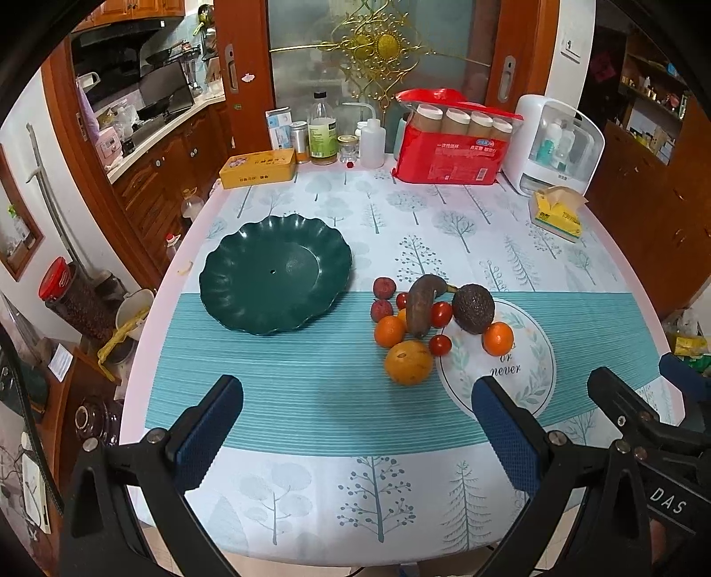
**Question:** For a person standing where the camera is and facing the same way, which hand, right or left, is farther from the dark avocado?
**Answer:** left

**Question:** If you were moving the yellow tissue pack instead, would you move it left or right, as the camera sees it, to put it dead centre?
**Answer:** left

**Question:** If this photo were flipped vertically, which side of the yellow tissue pack would the brown overripe banana appear on, right or left?
**Answer:** left

**Question:** Ranking the objects by how close they appear to the image's bottom edge, closest first, does the yellow tissue pack rank above the brown overripe banana?
**Answer:** no

**Question:** Suppose scene points in front of the lens get negative z values. Which object's z is the minimum of the two, the brown overripe banana or the yellow tissue pack?
**Answer:** the yellow tissue pack

